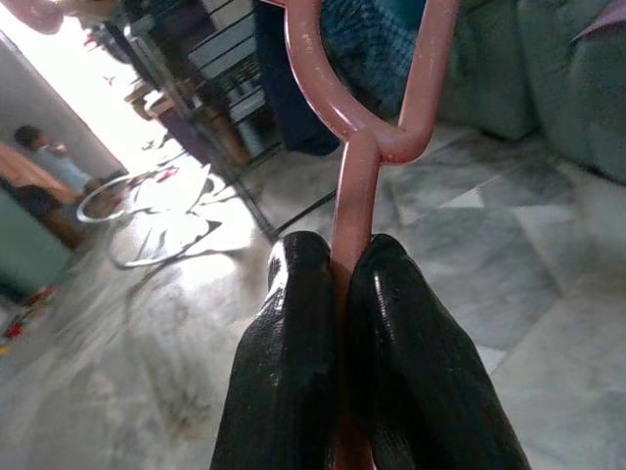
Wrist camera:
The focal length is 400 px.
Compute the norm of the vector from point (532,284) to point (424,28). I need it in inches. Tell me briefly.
The segment joining point (532,284) and point (424,28) has a length of 37.0 inches.
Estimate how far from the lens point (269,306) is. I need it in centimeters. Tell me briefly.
Point (269,306) appears at a camera distance of 6.8 centimeters.
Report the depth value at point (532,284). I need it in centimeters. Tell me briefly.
In camera coordinates, point (532,284) has a depth of 90.7 centimeters.
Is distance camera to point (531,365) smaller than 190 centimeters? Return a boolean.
true
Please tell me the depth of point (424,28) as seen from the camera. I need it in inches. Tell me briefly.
The estimated depth of point (424,28) from the camera is 4.2 inches.
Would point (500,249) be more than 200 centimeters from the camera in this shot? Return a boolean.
false
